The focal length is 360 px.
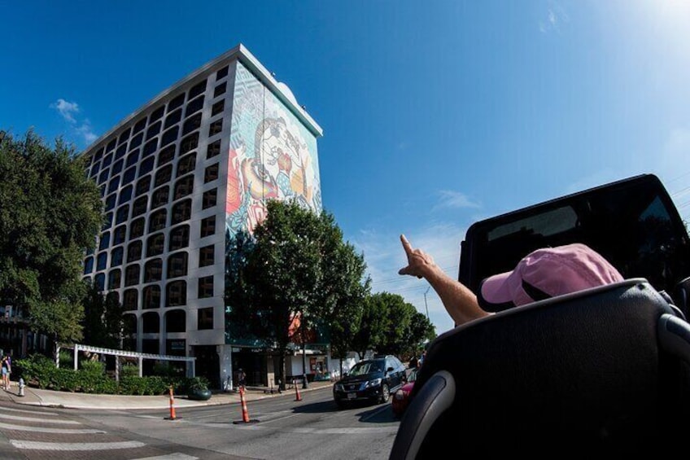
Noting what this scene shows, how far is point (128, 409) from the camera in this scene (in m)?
15.8

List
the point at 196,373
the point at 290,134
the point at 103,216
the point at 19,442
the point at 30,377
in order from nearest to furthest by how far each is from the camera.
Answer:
the point at 19,442 → the point at 30,377 → the point at 103,216 → the point at 196,373 → the point at 290,134

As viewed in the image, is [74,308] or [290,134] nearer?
[74,308]

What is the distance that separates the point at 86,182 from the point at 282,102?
28.8 meters

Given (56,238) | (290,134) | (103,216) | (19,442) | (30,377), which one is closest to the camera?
(19,442)

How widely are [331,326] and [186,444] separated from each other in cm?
3224

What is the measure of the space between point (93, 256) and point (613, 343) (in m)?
56.9

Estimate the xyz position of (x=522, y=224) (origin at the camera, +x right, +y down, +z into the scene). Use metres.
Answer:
(1.52, -0.05, 3.11)

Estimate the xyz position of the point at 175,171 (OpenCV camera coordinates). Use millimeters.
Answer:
(-18888, -6522, 40375)

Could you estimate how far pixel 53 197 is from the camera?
76.3ft

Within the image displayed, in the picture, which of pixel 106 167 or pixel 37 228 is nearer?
pixel 37 228

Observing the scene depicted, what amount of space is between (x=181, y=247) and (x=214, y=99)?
17240 millimetres

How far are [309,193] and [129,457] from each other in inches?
1724

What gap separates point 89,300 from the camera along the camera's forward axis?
3381 cm

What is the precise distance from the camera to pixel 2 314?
46031 mm

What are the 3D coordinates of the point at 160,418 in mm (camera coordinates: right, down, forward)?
(-6456, 6584, 12703)

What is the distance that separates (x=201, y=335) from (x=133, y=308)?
12235 mm

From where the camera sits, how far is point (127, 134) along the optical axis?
52500 mm

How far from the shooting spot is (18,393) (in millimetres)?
16328

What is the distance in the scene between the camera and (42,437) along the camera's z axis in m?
7.04

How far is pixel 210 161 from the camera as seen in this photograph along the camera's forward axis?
3694cm

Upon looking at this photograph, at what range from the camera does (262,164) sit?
3991cm

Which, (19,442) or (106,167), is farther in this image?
(106,167)
